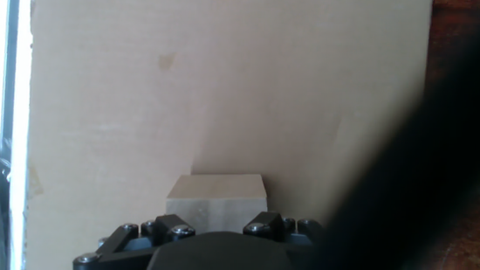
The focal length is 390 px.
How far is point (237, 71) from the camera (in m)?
0.290
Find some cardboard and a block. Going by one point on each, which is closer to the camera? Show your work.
Cardboard: at (228, 65), depth ≈ 29.0 cm
Block: at (216, 201), depth ≈ 19.4 cm
Depths: 19.4 < 29.0
Closer to the camera: block
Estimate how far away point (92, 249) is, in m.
0.304
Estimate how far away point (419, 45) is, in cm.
28.1
